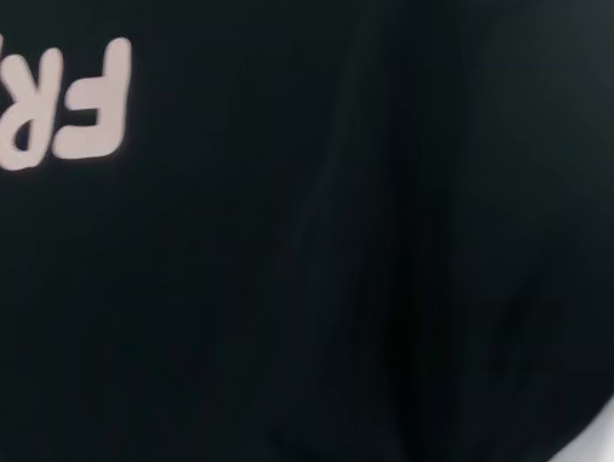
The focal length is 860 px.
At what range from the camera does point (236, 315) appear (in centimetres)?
29.5

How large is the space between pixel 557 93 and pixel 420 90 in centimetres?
4.3

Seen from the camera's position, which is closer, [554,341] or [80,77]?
[554,341]

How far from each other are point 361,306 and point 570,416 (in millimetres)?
70

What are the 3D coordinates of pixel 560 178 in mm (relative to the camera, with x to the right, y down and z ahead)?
(73, -15, 252)

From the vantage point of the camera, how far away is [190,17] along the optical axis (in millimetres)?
328

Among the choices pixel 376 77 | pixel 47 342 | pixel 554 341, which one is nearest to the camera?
pixel 554 341

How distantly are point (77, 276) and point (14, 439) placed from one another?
0.07m

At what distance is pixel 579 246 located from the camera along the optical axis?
0.806 feet

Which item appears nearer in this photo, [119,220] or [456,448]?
[456,448]

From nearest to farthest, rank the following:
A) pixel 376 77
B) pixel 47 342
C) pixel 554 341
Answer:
1. pixel 554 341
2. pixel 376 77
3. pixel 47 342

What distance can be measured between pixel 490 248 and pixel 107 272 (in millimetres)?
146

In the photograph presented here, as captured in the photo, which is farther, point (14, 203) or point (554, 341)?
point (14, 203)

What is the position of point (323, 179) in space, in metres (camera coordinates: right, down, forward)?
(0.005, -0.017, 0.288)

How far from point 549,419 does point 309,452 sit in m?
0.07

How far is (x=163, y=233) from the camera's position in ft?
1.03

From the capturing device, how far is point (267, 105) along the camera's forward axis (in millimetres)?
304

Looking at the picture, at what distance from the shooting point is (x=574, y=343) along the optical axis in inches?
9.52

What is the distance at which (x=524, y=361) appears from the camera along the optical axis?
0.812ft

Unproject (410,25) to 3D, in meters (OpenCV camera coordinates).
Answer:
(0.034, -0.067, 0.282)

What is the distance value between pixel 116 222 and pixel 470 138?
13.9cm

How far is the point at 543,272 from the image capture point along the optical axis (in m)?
0.25

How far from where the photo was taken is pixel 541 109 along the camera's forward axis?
25.8cm
